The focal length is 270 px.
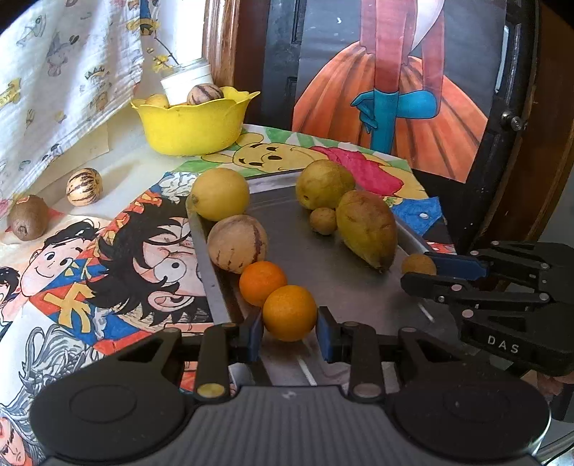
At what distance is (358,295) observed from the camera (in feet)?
0.664

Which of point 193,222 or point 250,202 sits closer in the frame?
point 193,222

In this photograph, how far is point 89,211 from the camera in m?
0.258

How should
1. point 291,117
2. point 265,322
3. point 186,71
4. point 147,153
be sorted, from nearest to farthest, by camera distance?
point 265,322 → point 186,71 → point 147,153 → point 291,117

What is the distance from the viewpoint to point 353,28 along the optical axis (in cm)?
50.6

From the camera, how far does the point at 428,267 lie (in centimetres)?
18.7

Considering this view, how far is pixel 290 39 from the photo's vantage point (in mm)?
553

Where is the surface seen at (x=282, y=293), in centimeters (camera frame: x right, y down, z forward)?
(-0.4, 2.4, 14.7)

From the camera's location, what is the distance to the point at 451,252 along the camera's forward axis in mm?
243

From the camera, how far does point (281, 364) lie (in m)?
0.154

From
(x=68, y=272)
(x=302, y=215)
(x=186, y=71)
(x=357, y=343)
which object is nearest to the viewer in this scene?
(x=357, y=343)

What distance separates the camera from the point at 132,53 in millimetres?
289

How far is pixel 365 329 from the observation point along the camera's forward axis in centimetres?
9.8

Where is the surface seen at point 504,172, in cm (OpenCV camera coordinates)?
(72.1, -25.7, 65.1)

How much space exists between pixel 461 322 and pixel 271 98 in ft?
2.423

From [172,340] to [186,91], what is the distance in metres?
0.372

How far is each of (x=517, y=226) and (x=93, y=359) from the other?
3.122 feet

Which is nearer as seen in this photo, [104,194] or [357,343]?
[357,343]

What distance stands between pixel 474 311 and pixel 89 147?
0.502m

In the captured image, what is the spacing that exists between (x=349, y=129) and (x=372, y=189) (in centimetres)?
43.8

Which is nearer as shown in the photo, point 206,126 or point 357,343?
point 357,343

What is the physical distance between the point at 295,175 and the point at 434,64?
604 mm

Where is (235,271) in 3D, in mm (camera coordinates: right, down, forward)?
(-40, 16, 192)
